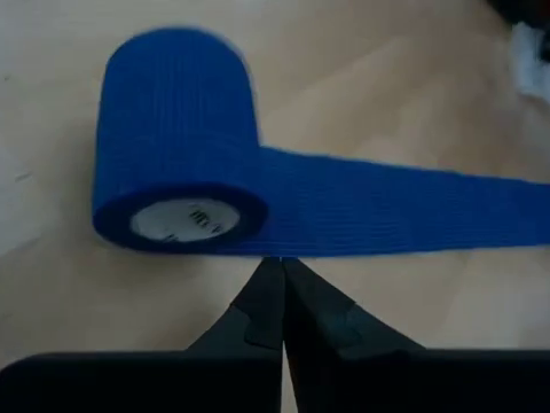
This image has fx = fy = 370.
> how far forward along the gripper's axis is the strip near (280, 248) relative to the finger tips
That'd be 1.6 inches.
